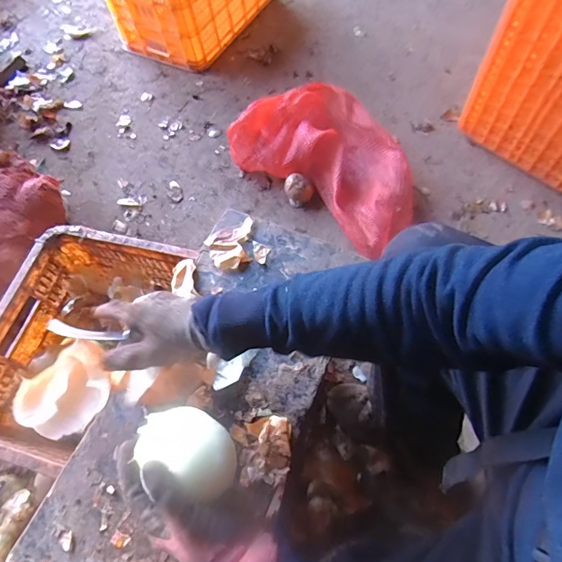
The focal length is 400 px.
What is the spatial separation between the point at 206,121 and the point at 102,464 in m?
0.949

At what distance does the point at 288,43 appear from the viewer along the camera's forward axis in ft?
4.200

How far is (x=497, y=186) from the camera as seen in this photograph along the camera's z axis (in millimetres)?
1042

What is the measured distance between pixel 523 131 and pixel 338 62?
0.547 metres

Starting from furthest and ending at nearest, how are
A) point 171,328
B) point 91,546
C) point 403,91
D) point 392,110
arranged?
point 403,91, point 392,110, point 91,546, point 171,328

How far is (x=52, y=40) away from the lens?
134.5 cm

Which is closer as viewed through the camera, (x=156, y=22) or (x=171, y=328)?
(x=171, y=328)

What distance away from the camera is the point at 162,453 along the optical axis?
0.361 meters

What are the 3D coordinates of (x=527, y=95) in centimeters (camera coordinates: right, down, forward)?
(59.1, -44.4, 95.1)

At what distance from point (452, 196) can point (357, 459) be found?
2.260ft

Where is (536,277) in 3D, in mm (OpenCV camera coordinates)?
(172, -3, 267)

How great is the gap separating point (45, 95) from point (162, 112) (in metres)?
0.400

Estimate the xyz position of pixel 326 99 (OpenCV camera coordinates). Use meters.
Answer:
(0.112, -0.446, 0.978)

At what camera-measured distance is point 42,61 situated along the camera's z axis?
1304mm

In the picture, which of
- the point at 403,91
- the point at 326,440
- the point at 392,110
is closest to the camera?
the point at 326,440

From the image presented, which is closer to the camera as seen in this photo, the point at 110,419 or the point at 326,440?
the point at 110,419

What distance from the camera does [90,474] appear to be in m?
0.497

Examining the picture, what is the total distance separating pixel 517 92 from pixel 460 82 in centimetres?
35.5

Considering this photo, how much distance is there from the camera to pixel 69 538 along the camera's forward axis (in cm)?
46.6

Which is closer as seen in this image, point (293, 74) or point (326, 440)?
point (326, 440)

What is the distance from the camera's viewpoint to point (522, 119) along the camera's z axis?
0.992 meters

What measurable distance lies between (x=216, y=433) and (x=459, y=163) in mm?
972

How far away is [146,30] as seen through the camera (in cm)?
118.6
